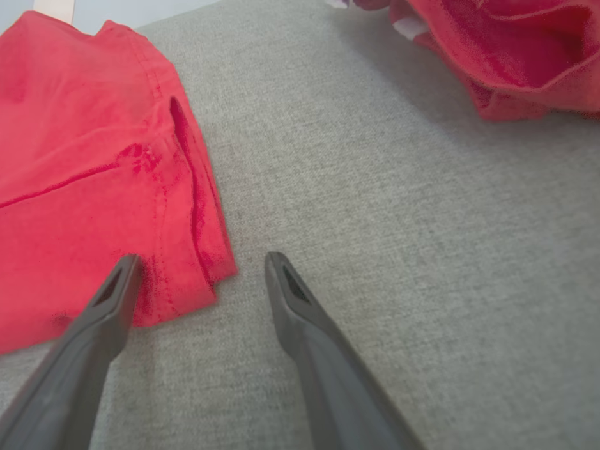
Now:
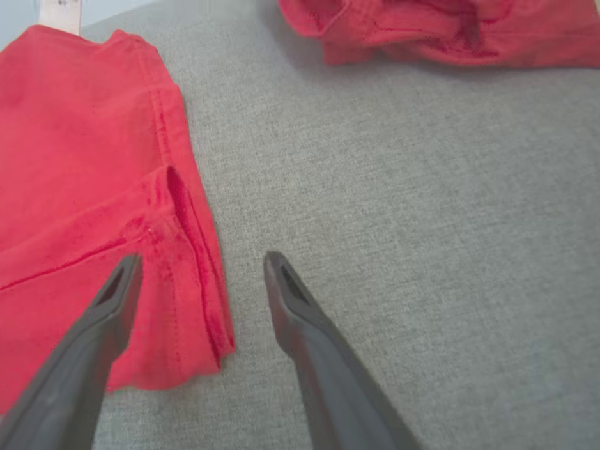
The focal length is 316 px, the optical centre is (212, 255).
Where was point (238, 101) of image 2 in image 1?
[352, 175]
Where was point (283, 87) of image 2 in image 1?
[423, 156]
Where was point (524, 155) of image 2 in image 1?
out of view
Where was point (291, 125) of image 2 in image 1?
[459, 227]
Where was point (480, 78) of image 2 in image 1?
out of view
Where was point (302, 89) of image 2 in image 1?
[456, 160]
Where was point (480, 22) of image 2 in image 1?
out of view
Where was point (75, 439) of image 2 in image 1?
on the gripper
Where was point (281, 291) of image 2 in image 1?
on the gripper
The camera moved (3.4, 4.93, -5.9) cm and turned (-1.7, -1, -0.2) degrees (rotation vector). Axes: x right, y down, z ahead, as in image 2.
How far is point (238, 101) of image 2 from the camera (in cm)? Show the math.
In image 1: (352, 175)
Lens distortion: small
With the camera's turn undone = (352, 175) rotated by (1.7, 1, 0.2) degrees = (360, 165)
Disparity in x = 360 - 238 = 122 px
Pixels from centre = 360 - 212 = 148 px
Depth = (focal length * move right - pixels from centre * move ahead) / disparity = (316 * 3.4 - 148 * (-5.9)) / 122 = (1074.4 - (-873.2)) / 122 = 1947.6 / 122 = 16.0 cm
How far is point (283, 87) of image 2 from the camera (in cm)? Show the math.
In image 1: (423, 156)
Lens distortion: small
With the camera's turn undone = (423, 156) rotated by (1.7, 1, 0.2) degrees = (434, 145)
Disparity in x = 434 - 283 = 151 px
Pixels from centre = 434 - 212 = 222 px
Depth = (focal length * move right - pixels from centre * move ahead) / disparity = (316 * 3.4 - 222 * (-5.9)) / 151 = (1074.4 - (-1309.8)) / 151 = 2384.2 / 151 = 15.8 cm
